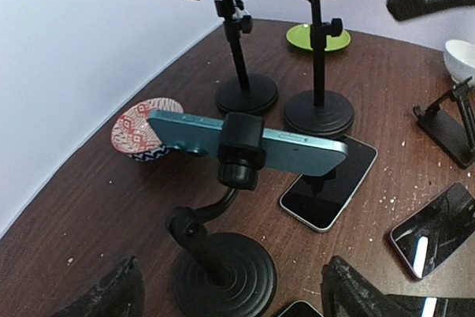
For the fingers to line up with the phone stand seen at <454, 137>, the hand should shift 0.348 m to the right.
Lining the jaws up with the blue phone seen at <187, 133> requires a translation of 0.033 m to the left and 0.011 m up.
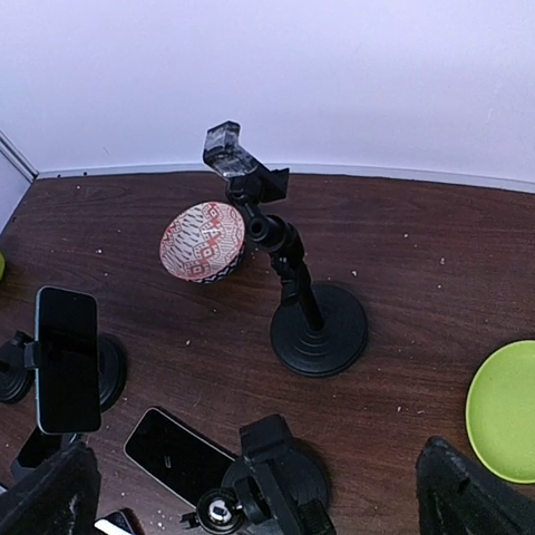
For the fingers to line up with the phone stand seen at <274, 490>, the hand should shift 0.010 m to the right.
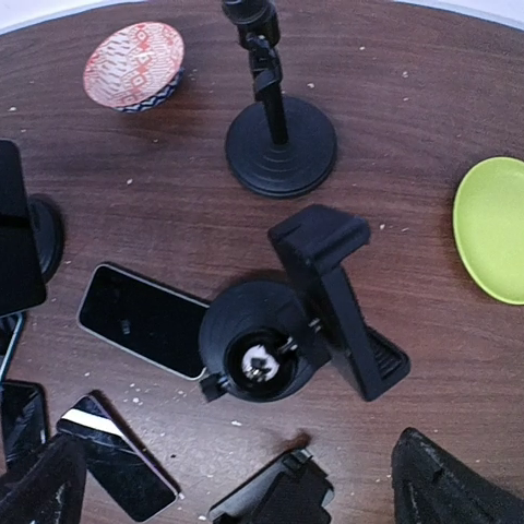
For the fingers to line up with the dark phone seen at <22, 399>, the hand should shift 0.246 m to the left.
